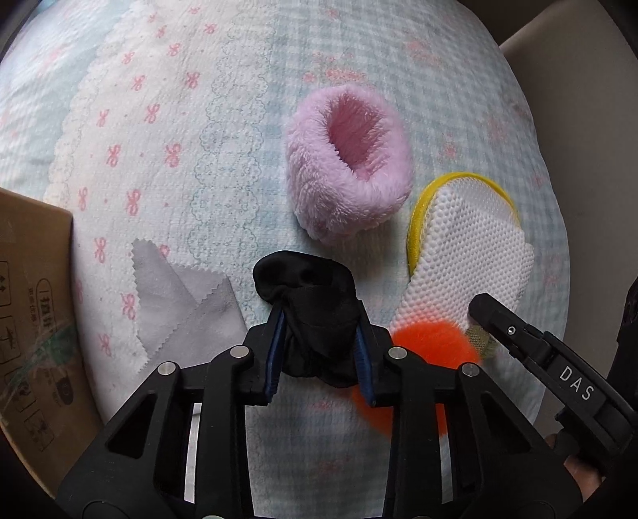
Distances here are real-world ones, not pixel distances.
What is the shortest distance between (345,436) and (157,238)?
0.172 m

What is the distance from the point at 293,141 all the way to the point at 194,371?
0.093m

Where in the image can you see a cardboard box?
(32, 319)

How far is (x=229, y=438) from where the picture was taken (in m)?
0.041

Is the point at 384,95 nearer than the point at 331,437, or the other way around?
the point at 331,437

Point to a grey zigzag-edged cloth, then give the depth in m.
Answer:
[179, 308], 0.112 m

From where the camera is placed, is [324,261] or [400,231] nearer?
[324,261]

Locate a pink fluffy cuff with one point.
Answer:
(347,164)

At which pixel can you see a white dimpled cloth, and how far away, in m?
(462,256), 0.131 m

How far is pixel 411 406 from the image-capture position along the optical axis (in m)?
0.052

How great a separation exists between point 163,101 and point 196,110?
1.15 inches

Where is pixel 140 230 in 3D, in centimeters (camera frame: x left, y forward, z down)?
(10.2, 11.3, -0.9)

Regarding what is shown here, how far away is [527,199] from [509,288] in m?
0.125

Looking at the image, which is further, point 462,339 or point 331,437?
point 331,437

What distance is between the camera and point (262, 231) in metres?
0.129

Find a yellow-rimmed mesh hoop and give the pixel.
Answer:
(418, 216)

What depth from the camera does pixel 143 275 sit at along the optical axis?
106 millimetres

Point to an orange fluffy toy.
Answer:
(430,347)

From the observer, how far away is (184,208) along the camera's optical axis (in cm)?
12.0

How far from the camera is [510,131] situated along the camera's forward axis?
191 mm

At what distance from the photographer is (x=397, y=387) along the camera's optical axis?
6.3cm

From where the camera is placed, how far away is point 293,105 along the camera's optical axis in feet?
0.452

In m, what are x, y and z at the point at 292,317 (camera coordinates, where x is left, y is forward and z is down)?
(0.011, 0.096, 0.029)
